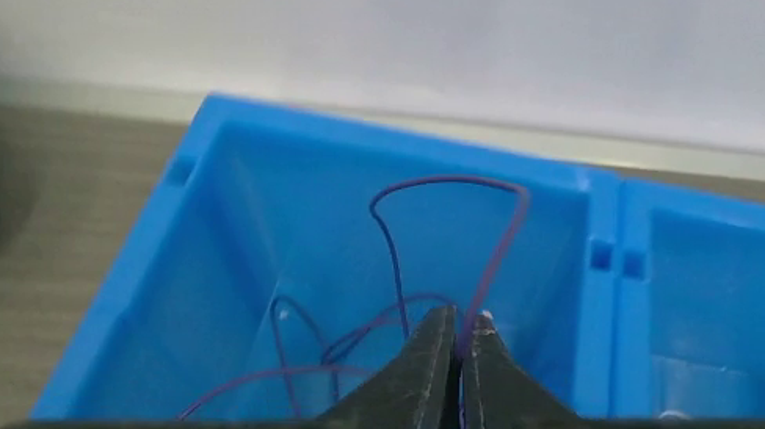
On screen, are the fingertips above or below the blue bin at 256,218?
Below

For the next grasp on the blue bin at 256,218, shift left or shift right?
Left

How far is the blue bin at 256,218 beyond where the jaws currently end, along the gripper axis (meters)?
0.089 meters

